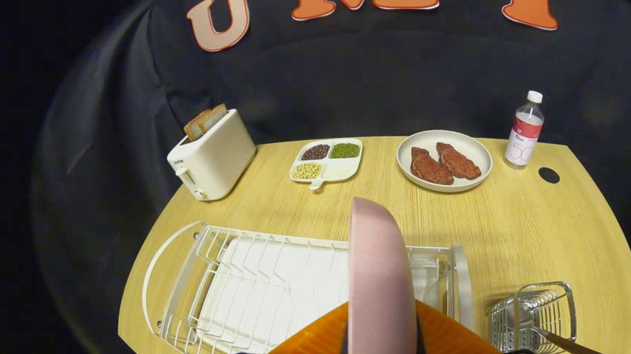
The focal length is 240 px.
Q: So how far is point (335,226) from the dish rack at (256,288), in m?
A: 0.178 m
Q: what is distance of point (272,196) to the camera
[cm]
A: 50.8 cm
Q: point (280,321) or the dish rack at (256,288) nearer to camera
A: point (280,321)
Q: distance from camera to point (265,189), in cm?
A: 53.3 cm
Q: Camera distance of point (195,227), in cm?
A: 49.9 cm
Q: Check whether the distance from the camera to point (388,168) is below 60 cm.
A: yes
